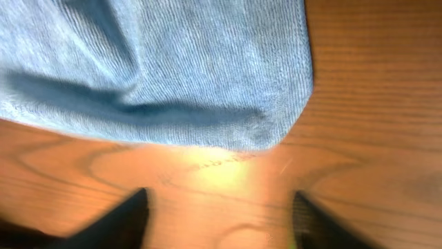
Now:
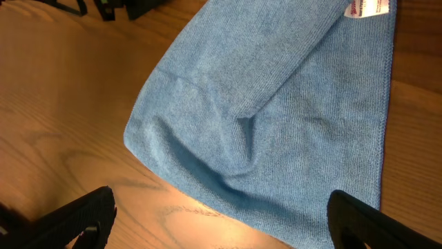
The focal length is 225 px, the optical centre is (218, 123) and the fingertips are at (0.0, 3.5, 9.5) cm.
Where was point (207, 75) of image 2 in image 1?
out of view
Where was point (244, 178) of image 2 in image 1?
[133, 90]
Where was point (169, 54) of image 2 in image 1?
out of view
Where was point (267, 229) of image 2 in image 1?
[183, 140]
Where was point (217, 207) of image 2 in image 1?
[114, 136]
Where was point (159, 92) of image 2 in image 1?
out of view
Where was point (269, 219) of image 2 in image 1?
[182, 127]
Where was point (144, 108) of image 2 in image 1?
out of view
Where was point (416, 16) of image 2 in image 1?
out of view
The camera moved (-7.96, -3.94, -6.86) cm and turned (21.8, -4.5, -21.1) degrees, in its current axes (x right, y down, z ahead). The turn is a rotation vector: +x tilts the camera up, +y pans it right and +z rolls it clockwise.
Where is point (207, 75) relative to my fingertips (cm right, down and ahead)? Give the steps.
Match in image 1: out of view, so can't triangulate
Depth by eye ~ 27.0 cm
Right of the camera = (x - centre x) * depth / focal length = (207 - 218) * 27.0 / 225 = -1.3 cm
Down from the camera = (y - centre y) * depth / focal length = (75 - 123) * 27.0 / 225 = -5.8 cm
From the fingertips = (right, down, depth) - fingertips = (-1.3, -5.8, 27.0) - (0.0, 3.5, 9.5) = (-1.3, -9.3, 17.5) cm
Is that point where the fingertips would close? no
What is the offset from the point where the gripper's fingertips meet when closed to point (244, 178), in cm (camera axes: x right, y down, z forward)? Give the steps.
Match in image 1: (133, 90)
Lens distortion: small
Corrected for the turn = (133, 90) rotated by (-21.8, 4.5, 21.1) degrees = (154, 150)
Disparity in x = 154 - 244 = -90 px
Pixels from centre = 154 - 218 = -64 px
Depth = (focal length * move right - pixels from centre * move ahead) / disparity = (225 * (-7.96) - (-64) * (-6.86)) / (-90) = (-1791 - 439.04) / (-90) = -2230.04 / (-90) = 24.8 cm
Right of the camera = (x - centre x) * depth / focal length = (244 - 218) * 24.8 / 225 = 2.9 cm
Down from the camera = (y - centre y) * depth / focal length = (178 - 123) * 24.8 / 225 = 6.1 cm
From the fingertips = (right, down, depth) - fingertips = (2.9, 6.1, 24.8) - (0.0, 3.5, 9.5) = (2.9, 2.6, 15.3) cm
Is that point where the fingertips would close? no
